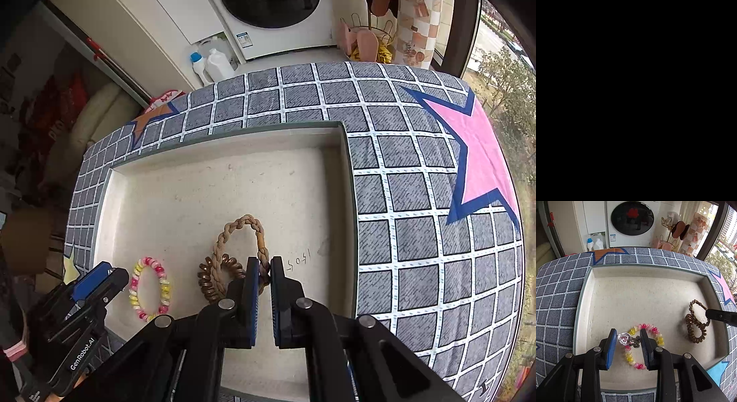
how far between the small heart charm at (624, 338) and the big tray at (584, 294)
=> 10.0 cm
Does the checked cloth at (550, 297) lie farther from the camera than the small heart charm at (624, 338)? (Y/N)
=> Y
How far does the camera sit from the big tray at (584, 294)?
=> 14.6 cm
